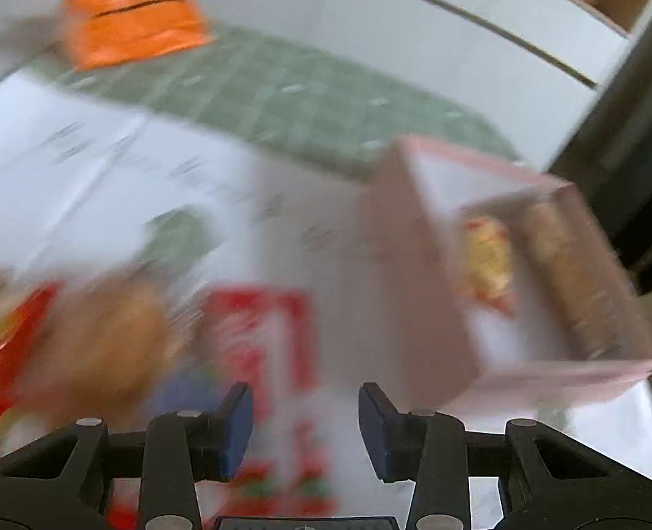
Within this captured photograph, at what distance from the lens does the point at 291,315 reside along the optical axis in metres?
0.27

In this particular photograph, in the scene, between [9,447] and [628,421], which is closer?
[9,447]

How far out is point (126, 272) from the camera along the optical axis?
0.837 ft

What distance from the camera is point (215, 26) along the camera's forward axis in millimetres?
499

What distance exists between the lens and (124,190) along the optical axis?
294 mm

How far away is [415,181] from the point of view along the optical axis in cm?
29.6

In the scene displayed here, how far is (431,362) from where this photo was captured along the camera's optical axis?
252 mm

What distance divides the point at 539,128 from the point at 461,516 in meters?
1.41

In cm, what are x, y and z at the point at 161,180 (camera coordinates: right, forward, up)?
(-11.7, 31.1, 6.1)

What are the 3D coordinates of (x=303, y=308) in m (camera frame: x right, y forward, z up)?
(-0.014, 0.281, -0.027)

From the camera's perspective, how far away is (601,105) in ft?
8.26

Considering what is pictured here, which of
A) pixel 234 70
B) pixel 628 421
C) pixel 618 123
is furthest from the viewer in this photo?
pixel 618 123

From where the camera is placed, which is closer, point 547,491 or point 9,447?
point 547,491

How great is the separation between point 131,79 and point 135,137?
0.313ft

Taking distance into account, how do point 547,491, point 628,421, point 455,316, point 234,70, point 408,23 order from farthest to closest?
point 408,23, point 234,70, point 628,421, point 455,316, point 547,491

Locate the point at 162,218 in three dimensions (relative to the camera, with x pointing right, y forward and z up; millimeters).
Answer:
(-108, 290, 31)

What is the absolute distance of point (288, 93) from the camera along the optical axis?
0.44 meters

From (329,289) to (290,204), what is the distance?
0.08m

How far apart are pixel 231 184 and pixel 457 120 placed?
32.4 cm

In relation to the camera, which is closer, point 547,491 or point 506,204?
point 547,491

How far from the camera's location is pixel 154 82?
0.39 m

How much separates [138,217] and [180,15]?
0.27m

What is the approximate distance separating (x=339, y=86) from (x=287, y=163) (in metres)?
0.17
